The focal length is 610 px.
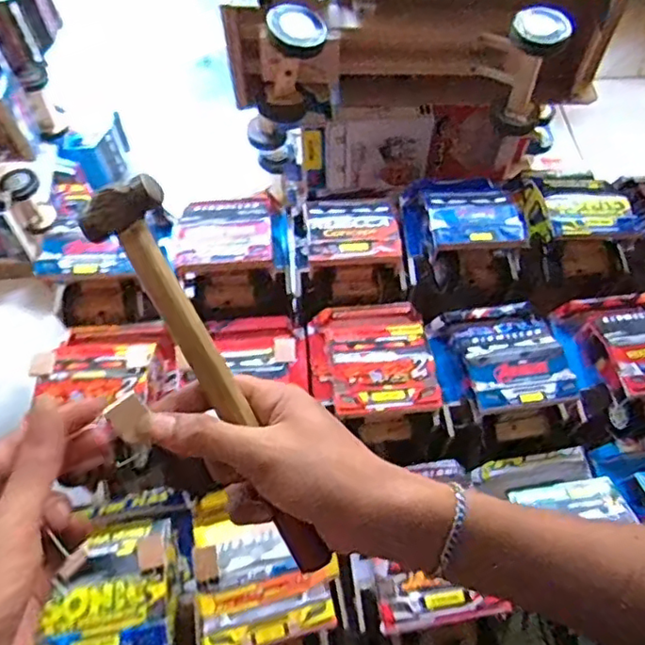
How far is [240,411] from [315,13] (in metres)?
0.48

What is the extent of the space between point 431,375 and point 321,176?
398 mm

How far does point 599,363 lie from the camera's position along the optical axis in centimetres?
62.3

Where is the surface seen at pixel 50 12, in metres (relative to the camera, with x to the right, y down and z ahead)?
(-0.368, -0.422, 0.848)

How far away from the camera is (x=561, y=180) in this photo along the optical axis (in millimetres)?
741

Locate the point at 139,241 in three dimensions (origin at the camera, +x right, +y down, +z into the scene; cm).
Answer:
(-9.8, -4.4, 34.0)

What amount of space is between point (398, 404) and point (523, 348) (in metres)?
0.14

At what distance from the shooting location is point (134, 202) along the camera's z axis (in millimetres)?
333

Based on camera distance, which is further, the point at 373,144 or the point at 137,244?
the point at 373,144

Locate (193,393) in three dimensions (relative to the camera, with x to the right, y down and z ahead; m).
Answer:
(-0.072, 0.039, 0.352)

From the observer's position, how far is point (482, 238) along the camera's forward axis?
2.103ft

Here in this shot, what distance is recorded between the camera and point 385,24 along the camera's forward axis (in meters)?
0.68

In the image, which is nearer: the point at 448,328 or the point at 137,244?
the point at 137,244

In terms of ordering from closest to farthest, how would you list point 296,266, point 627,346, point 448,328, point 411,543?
point 411,543 → point 627,346 → point 448,328 → point 296,266

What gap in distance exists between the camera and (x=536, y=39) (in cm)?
61.3

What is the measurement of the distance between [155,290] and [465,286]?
0.44 meters

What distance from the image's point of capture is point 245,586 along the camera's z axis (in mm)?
500

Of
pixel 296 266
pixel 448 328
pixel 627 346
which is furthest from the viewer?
pixel 296 266

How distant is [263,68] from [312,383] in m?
0.36

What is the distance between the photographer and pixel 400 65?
71.0 cm

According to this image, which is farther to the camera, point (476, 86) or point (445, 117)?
point (445, 117)

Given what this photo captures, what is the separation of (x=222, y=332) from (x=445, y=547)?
389mm

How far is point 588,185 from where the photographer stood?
28.05 inches
